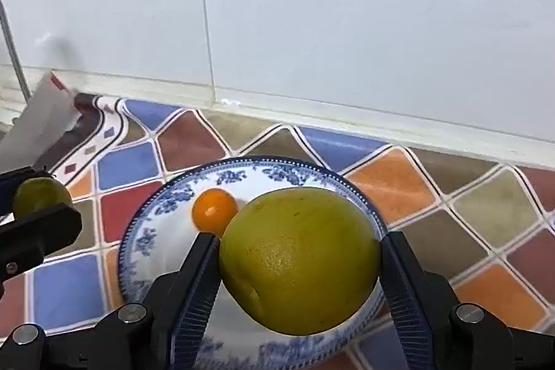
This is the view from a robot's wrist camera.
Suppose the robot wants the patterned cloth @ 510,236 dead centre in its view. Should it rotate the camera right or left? right
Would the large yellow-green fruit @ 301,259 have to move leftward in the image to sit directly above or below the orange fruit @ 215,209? yes
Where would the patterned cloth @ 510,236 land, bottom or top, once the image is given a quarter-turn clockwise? bottom
